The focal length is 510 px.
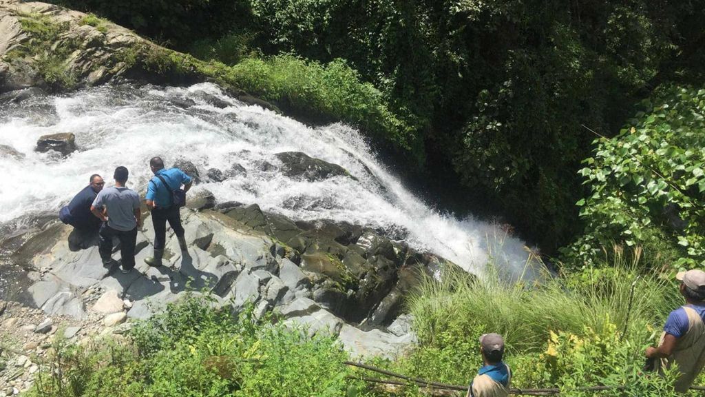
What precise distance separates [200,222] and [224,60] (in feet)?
24.4

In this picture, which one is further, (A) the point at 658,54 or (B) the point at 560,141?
(A) the point at 658,54

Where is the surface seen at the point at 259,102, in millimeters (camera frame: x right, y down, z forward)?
(-2114, -2176, 11539)

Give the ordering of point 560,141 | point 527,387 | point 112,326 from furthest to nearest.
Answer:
point 560,141, point 112,326, point 527,387

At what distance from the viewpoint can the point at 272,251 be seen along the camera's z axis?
707 cm

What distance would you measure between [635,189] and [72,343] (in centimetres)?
663

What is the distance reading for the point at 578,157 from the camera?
12.4 metres

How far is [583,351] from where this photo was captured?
4.15 m

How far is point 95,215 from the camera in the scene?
6043 millimetres

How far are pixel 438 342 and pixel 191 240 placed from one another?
138 inches

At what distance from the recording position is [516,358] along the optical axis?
480 centimetres

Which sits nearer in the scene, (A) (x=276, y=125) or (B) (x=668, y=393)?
(B) (x=668, y=393)

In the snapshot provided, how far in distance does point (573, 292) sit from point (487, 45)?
8418 mm

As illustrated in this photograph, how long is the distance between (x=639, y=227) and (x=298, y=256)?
4.49 meters

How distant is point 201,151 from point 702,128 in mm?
7797

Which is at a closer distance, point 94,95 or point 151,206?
point 151,206

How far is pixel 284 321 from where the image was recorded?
222 inches

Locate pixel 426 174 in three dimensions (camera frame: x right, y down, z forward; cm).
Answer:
(177, -58, 1218)

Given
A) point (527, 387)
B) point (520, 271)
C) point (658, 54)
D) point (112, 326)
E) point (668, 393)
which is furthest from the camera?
point (658, 54)

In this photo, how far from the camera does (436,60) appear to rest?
38.7 feet

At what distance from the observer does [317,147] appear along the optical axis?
420 inches

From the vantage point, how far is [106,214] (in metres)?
5.95

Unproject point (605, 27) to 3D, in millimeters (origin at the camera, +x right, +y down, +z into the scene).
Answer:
(6432, -4349, 12945)
